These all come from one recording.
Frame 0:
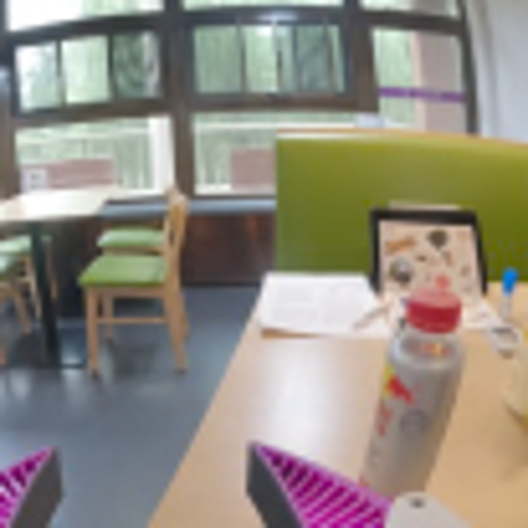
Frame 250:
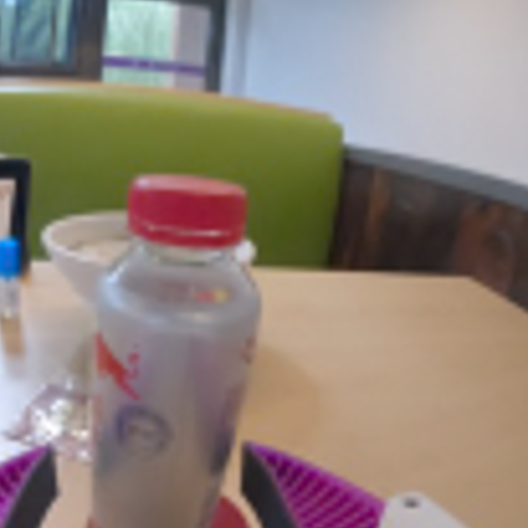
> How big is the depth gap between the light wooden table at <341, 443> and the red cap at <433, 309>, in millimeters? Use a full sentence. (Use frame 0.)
Compared with the red cap at <433, 309>, the light wooden table at <341, 443> is farther from the lens by 115 mm.
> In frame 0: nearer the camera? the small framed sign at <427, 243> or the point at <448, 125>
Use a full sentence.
Out of the small framed sign at <427, 243> and the point at <448, 125>, closest to the camera is the small framed sign at <427, 243>.
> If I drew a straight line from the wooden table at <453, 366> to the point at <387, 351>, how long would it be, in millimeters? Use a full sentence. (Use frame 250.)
A string stretched from the wooden table at <453, 366> to the point at <387, 351> would measure 84 mm.
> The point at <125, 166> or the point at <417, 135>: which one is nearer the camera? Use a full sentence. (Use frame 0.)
Comparing the point at <125, 166> with the point at <417, 135>, the nearer to the camera is the point at <417, 135>.
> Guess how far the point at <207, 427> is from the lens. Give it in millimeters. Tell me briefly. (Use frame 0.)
The depth of the point at <207, 427> is 428 mm.
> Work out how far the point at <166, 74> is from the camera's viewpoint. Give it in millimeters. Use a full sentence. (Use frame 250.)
The point at <166, 74> appears at a camera distance of 2878 mm.
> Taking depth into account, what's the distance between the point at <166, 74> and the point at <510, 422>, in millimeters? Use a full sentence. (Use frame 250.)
Taking depth into account, the point at <166, 74> and the point at <510, 422> are 3042 mm apart.
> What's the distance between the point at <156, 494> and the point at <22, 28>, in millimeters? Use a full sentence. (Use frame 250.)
As the crow flies, the point at <156, 494> to the point at <22, 28> is 3028 mm.
